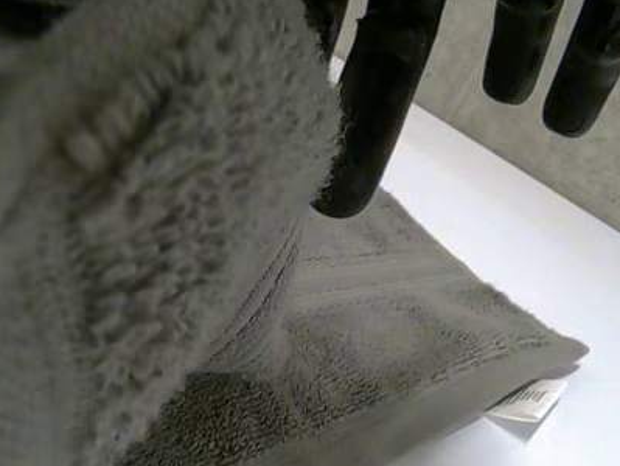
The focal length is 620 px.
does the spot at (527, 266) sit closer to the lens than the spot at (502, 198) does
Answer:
yes
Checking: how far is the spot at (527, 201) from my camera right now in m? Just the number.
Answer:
0.608
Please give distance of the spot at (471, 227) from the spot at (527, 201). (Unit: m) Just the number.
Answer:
0.125
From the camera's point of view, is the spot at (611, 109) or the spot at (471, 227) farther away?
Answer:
spot at (611, 109)
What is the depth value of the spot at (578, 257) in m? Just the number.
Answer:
0.537
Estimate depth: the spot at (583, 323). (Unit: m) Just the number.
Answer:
0.440
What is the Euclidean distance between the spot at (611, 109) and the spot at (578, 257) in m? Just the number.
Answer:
0.181
